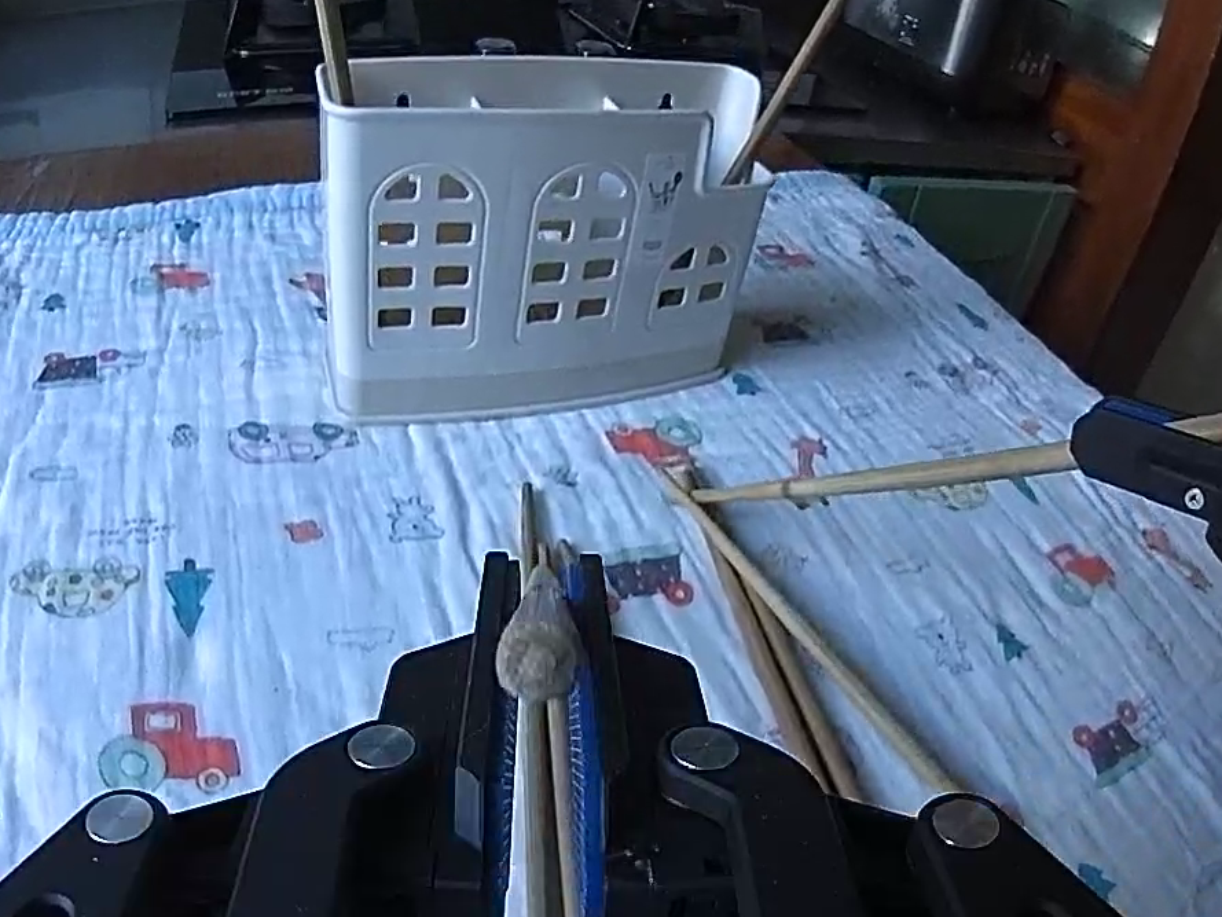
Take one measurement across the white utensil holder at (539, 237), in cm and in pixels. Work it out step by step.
Real size ≈ 15.6 cm
Edge pixels: (540, 56), (555, 408)
Size in pixels = √((555 − 540)² + (408 − 56)²) = 352 px
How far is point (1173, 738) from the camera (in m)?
0.254
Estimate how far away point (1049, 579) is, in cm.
32.6
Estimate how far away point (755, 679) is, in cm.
27.5
